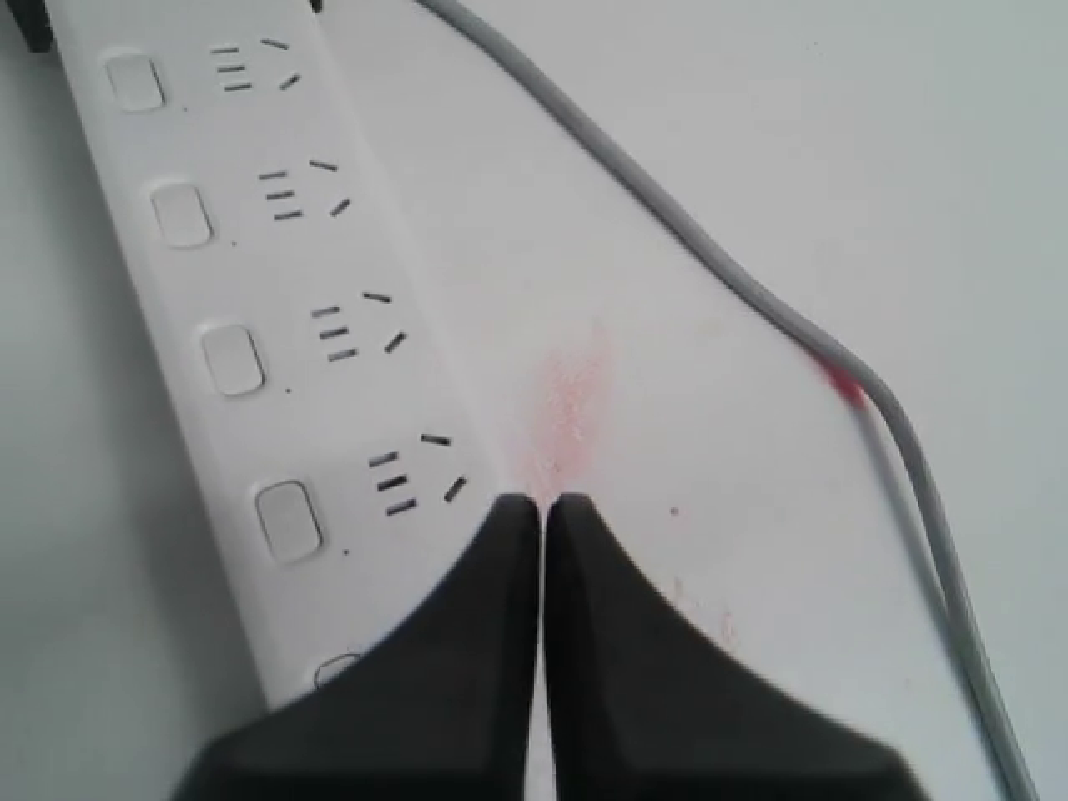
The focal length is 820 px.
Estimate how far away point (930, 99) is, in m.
0.365
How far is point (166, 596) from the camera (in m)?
0.206
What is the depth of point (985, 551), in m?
0.286
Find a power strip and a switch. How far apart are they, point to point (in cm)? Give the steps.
Power strip: pixel (346, 476), depth ≈ 20.0 cm
Switch: pixel (284, 508), depth ≈ 19.3 cm
Gap in the image plane ≈ 1.4 cm
Depth gap = 20.0 - 19.3 = 0.7 cm
Total distance = √(gap in the image plane² + depth gap²) = √(1.4² + 0.7²) = 1.6 cm
